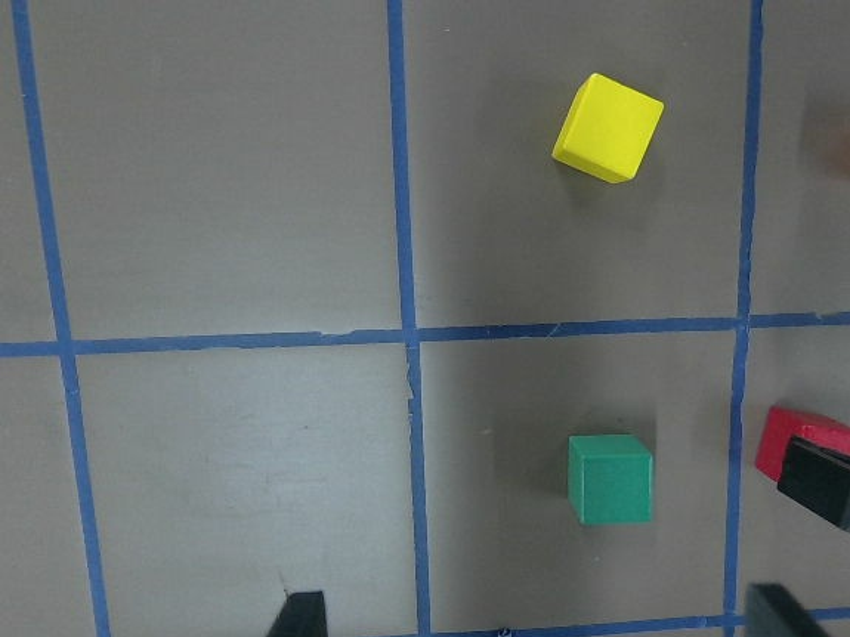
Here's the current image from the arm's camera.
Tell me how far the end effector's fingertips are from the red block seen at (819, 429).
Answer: 37.5 cm.
